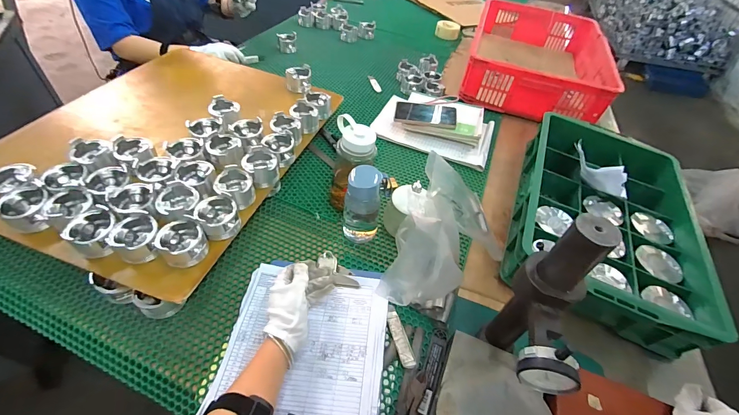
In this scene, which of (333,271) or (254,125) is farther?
(254,125)

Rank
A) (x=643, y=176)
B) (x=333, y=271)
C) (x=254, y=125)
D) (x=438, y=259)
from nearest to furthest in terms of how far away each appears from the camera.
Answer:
(x=438, y=259), (x=333, y=271), (x=254, y=125), (x=643, y=176)

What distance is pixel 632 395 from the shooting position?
471mm

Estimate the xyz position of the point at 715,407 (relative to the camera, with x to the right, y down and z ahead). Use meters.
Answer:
(0.449, 0.261, 0.426)

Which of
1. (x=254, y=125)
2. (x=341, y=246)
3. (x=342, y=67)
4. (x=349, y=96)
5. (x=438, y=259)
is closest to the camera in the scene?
(x=438, y=259)

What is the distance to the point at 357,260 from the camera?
620 millimetres

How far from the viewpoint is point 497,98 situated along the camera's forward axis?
101.4cm

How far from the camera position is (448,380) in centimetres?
42.7

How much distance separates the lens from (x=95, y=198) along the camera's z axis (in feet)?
1.768

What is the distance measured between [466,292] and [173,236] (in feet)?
1.662

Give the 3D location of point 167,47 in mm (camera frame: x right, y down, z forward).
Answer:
(-613, -486, 996)

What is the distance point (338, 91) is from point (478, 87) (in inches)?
16.94

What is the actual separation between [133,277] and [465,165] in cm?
72.4

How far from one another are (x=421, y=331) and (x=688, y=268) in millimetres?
549

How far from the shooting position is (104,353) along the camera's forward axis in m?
0.479

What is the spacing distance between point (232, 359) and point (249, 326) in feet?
0.168

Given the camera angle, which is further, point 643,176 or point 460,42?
point 460,42

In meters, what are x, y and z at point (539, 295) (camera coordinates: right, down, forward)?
(0.191, 0.099, 0.368)

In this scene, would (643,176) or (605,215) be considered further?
(643,176)

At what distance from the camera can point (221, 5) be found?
124.0 cm

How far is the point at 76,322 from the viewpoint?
49.9 centimetres

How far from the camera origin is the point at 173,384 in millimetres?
461

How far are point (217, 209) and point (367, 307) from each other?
0.305 m
